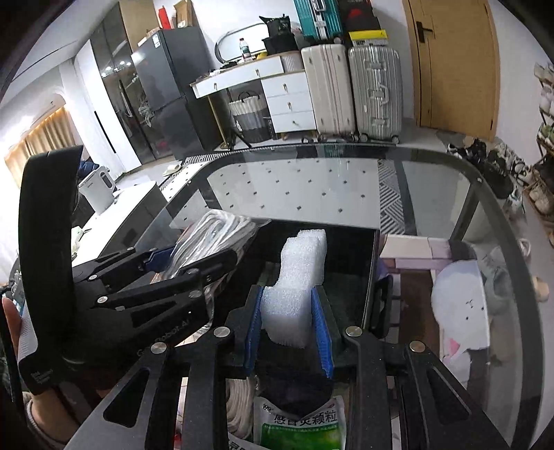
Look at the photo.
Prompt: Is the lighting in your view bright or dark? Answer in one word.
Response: Bright

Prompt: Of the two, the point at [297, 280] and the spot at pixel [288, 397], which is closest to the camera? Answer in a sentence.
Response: In the depth comparison of the point at [297, 280] and the spot at pixel [288, 397], the closer one is the point at [297, 280].

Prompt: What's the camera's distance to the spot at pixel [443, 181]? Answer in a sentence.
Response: The estimated depth of the spot at pixel [443, 181] from the camera is 0.321 m.

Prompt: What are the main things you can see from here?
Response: I can see a white object near my gripper's fingers, a black bin, a glass-topped table, suitcases, white drawers and shoes.

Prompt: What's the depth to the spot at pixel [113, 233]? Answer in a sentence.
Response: In this image, the depth of the spot at pixel [113, 233] is roughly 0.623 m.

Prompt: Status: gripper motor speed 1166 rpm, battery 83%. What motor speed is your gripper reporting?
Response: My gripper motor is reporting a speed of 1166 rpm.

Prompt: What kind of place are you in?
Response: I'm in a lived-in room of a home, over a glass-topped table with suitcases and a wooden door beyond it.

